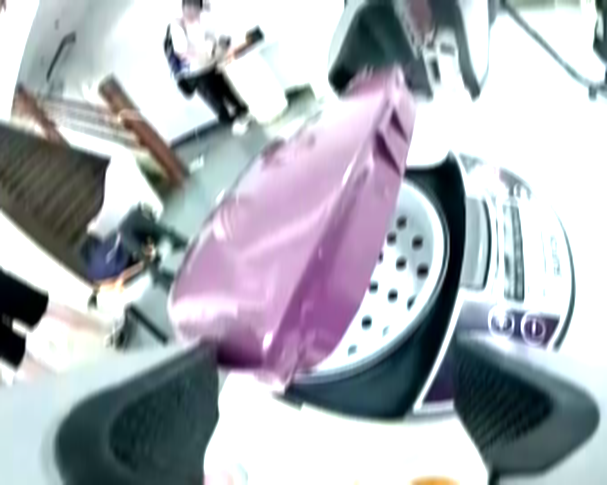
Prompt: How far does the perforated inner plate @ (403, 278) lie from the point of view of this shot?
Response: Around 0.8 ft.

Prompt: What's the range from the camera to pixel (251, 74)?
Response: Around 7.8 ft.

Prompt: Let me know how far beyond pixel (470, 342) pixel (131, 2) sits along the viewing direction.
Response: Around 7.3 ft.

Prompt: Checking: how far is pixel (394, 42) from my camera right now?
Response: Around 0.7 ft.

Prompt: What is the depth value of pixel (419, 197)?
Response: Around 0.8 ft.

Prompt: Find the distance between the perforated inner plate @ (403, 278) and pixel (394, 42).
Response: Around 0.8 ft.

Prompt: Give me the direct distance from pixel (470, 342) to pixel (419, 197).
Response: Around 0.6 ft.

